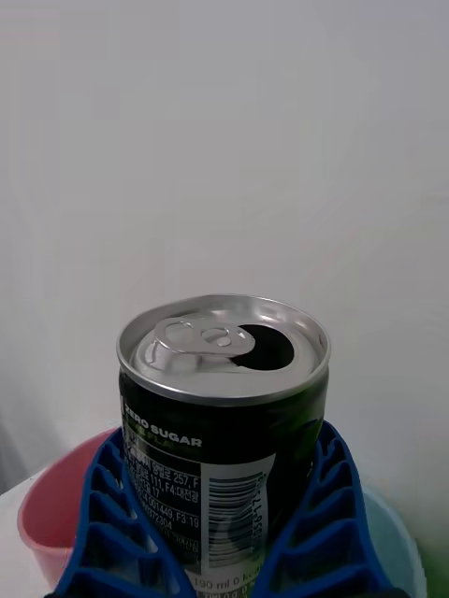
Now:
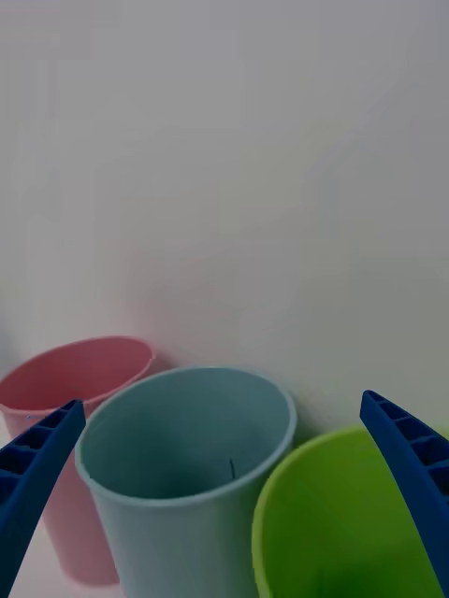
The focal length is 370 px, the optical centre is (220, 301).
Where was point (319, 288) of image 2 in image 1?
[409, 366]
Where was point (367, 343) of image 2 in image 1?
out of view
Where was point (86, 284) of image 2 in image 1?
[116, 356]
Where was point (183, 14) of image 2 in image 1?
[207, 64]
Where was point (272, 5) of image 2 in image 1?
[318, 39]
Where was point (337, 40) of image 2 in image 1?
[411, 69]
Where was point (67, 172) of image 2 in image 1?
[88, 240]
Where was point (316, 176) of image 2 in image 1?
[395, 232]
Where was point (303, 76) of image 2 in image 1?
[366, 115]
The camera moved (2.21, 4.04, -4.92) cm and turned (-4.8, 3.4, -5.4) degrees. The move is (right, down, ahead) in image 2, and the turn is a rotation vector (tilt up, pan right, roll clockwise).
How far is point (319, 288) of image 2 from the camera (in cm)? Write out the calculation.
Match in image 1: (409, 366)
Lens distortion: small
With the camera's turn undone = (409, 366) rotated by (4.8, -3.4, 5.4) degrees = (375, 349)
Shift in y = 349 - 288 = 61 px
Pixels from centre = 349 - 301 = 48 px
Depth = (focal length * move down - pixels from centre * move ahead) / shift = (370 * 4.04 - 48 * (-4.92)) / 61 = (1494.8 - (-236.16)) / 61 = 1730.96 / 61 = 28.4 cm
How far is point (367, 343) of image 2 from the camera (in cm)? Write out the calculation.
Match in image 1: out of view, so can't triangulate
Depth ≈ 26.5 cm
